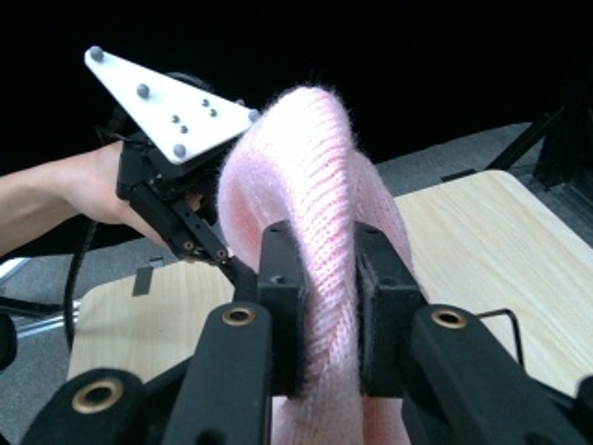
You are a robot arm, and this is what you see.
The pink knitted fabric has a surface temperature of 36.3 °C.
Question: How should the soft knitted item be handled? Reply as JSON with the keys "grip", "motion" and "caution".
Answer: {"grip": "pinch a fold gently but firmly between the jaws", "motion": "lift and move it slowly", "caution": "avoid snagging or stretching the knit"}

Question: Length of the straight line joining the spot at pixel x=278, y=86 and the cloth at x=323, y=214?
Answer: around 1.000 m

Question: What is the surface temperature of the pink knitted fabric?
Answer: The surface temperature of the pink knitted fabric is 36.3 °C.

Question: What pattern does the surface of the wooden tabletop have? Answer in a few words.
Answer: Light wood grain

Question: Which object lies further away from the lens, the spot at pixel x=195, y=184 or the spot at pixel x=247, y=80?
Answer: the spot at pixel x=247, y=80

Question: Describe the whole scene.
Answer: A black gripper holds up a fold of pink knitted fabric in front of the camera. Behind it, a person's hand is at another black device with a white plate carrying small grey balls. A light wooden tabletop and a grey floor are visible below a dark background.

Question: How far is the cloth at x=323, y=214 beyond the spot at pixel x=436, y=362 as seen from the camera?
Answer: around 0.025 m

